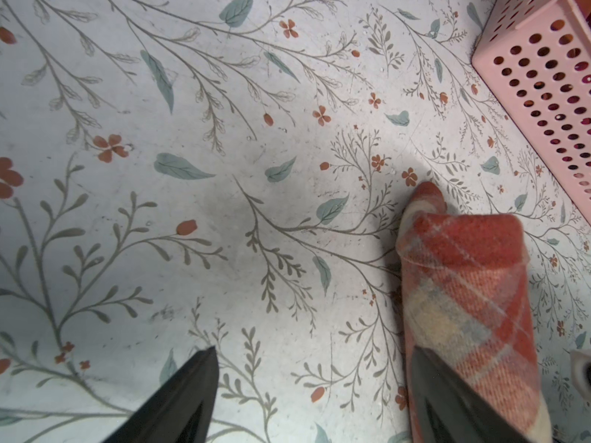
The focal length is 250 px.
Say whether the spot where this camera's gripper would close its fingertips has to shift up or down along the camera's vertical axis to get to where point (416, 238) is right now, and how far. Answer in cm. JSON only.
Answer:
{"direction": "up", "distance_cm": 4.0}

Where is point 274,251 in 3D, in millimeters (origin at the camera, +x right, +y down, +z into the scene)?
(-13, 19, 165)

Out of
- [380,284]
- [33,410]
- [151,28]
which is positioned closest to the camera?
[33,410]

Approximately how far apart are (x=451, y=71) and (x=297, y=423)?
32.0cm

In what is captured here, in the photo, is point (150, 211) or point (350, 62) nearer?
point (150, 211)

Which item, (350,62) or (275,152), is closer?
(275,152)

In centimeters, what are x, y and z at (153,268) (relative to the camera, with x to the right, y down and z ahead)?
(-7.7, 2.4, 14.1)

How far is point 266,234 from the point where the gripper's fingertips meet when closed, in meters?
0.084

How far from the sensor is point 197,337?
0.145 m

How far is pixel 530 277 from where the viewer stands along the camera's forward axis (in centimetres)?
26.5

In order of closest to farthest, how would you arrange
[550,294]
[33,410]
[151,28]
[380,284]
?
1. [33,410]
2. [151,28]
3. [380,284]
4. [550,294]

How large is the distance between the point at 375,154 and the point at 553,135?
0.234m

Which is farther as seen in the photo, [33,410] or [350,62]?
[350,62]

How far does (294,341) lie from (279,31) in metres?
0.203

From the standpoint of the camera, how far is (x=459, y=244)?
0.145m

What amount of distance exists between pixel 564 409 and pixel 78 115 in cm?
50.8

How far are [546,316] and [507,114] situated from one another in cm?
22.5

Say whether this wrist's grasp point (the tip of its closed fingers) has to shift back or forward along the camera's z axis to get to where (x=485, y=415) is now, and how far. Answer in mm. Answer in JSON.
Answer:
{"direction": "back", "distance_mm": 36}

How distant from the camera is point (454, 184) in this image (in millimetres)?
231

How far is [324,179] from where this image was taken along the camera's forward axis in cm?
18.2

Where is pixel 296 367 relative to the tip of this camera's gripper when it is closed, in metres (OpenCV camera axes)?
(-0.005, 0.039, 0.068)

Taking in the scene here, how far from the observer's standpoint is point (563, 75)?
0.219m

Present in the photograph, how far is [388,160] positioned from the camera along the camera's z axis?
0.672ft

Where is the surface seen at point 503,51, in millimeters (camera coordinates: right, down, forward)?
(203, -156, 229)

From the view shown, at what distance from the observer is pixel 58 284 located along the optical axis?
0.127 metres

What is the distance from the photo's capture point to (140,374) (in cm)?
13.5

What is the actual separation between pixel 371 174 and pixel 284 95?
0.087 m
